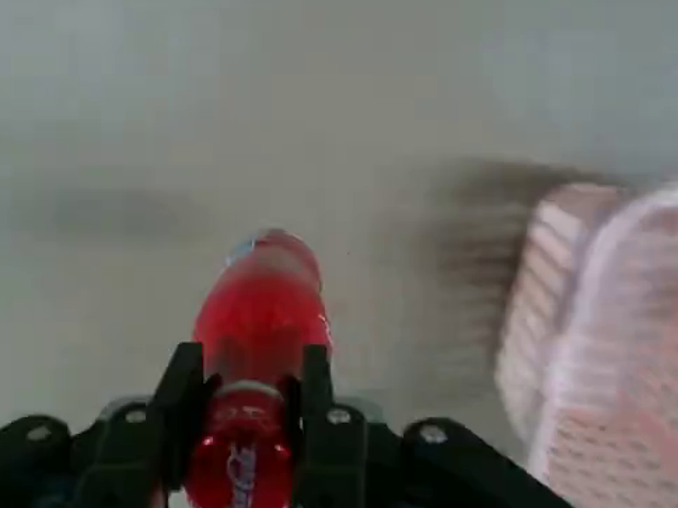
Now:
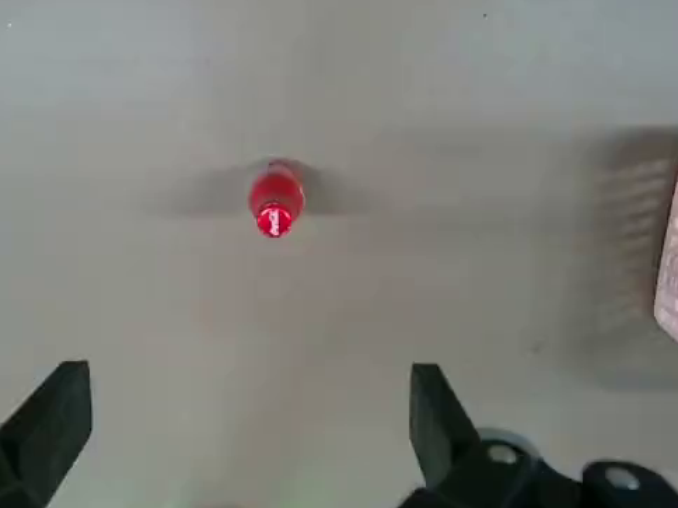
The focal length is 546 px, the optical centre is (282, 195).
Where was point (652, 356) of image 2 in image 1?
[499, 423]
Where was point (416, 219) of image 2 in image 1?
[240, 231]
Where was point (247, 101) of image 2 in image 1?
[69, 81]
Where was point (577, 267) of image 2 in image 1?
[418, 311]
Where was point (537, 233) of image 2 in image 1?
[374, 265]
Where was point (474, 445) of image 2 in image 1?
on the gripper
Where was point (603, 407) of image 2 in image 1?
hidden
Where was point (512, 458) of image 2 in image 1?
on the gripper
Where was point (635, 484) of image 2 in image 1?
on the gripper
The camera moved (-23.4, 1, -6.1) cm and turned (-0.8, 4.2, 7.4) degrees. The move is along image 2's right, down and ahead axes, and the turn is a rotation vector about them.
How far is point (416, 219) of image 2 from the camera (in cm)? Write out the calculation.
In image 1: (240, 231)
Lens distortion: small
Without the rotation = (240, 231) rotated by (0.8, -4.2, -7.4) degrees = (204, 231)
Parallax in x = 204 - 416 = -212 px
Pixels from centre = 204 - 282 = -78 px
Depth = (focal length * move right - pixels from centre * move ahead) / parallax = (546 * (-23.4) - (-78) * (-6.1)) / (-212) = (-12776.4 - 475.8) / (-212) = -13252.2 / (-212) = 62.5 cm
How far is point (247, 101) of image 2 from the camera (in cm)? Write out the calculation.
In image 1: (69, 81)
Lens distortion: small
Without the rotation = (69, 81) rotated by (0.8, -4.2, -7.4) degrees = (7, 101)
Parallax in x = 7 - 247 = -240 px
Pixels from centre = 7 - 282 = -275 px
Depth = (focal length * move right - pixels from centre * move ahead) / parallax = (546 * (-23.4) - (-275) * (-6.1)) / (-240) = (-12776.4 - 1677.5) / (-240) = -14453.9 / (-240) = 60.2 cm
